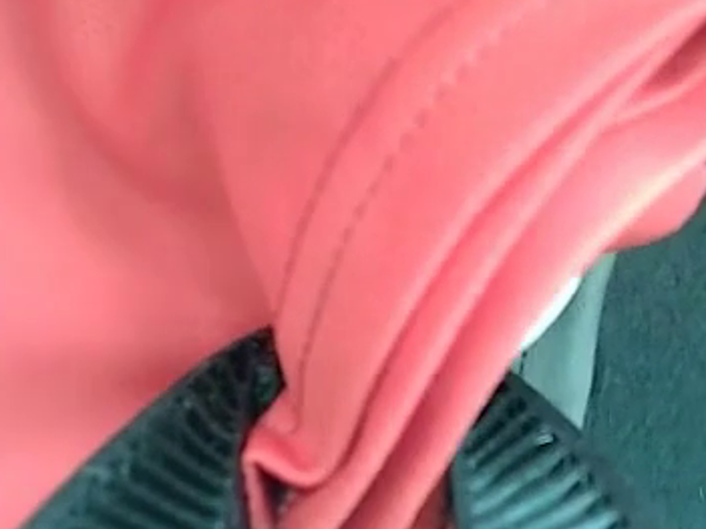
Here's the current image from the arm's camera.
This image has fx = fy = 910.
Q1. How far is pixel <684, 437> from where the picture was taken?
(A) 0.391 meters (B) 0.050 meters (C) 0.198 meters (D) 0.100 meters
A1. (C)

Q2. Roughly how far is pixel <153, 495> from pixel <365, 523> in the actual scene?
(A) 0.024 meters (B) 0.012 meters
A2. (A)

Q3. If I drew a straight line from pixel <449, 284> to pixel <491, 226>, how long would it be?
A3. 0.007 meters

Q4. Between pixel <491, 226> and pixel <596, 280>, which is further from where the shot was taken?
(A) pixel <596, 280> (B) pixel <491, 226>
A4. (A)

